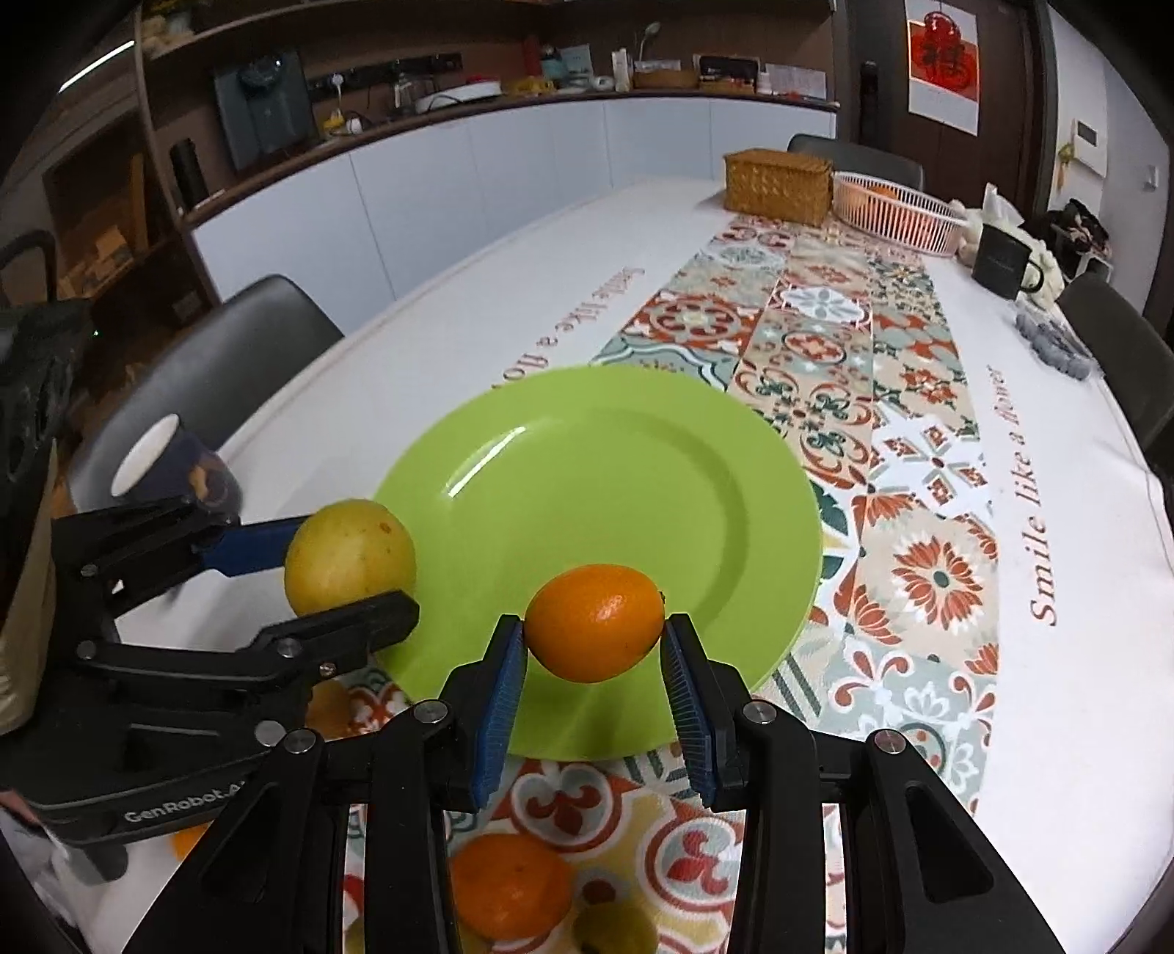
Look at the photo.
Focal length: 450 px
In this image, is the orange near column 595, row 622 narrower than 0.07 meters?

Yes

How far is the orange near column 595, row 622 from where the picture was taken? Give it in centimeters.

The depth of the orange near column 595, row 622 is 10.8 centimeters.

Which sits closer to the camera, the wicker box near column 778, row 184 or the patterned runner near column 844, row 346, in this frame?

From the camera's viewpoint, the closer of the wicker box near column 778, row 184 and the patterned runner near column 844, row 346 is the patterned runner.

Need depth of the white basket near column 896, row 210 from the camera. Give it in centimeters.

From the lens, the white basket near column 896, row 210 is about 45.5 centimeters away.

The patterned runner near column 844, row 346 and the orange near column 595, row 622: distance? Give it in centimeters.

The straight-line distance between the patterned runner near column 844, row 346 and the orange near column 595, row 622 is 32.5 centimeters.

